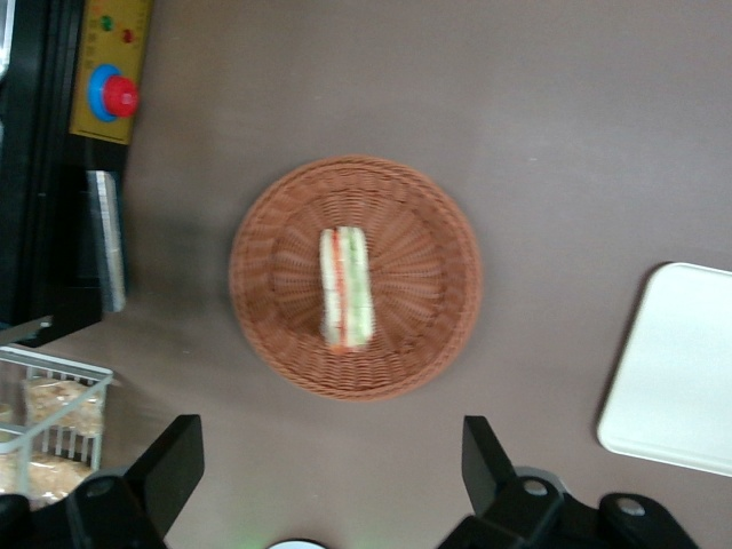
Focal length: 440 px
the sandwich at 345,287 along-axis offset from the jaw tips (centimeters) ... 32.9
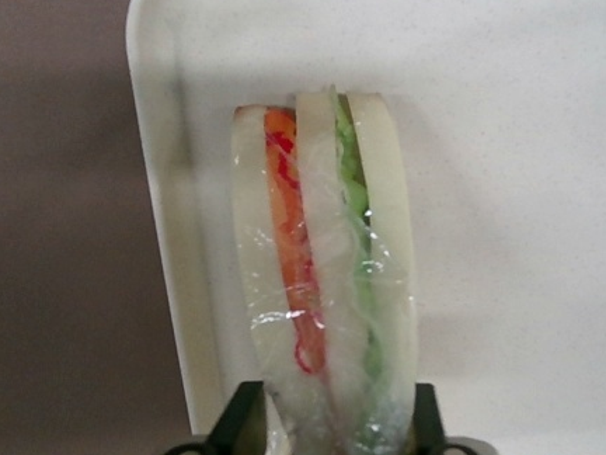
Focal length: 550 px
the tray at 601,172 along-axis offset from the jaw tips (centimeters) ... 3.4
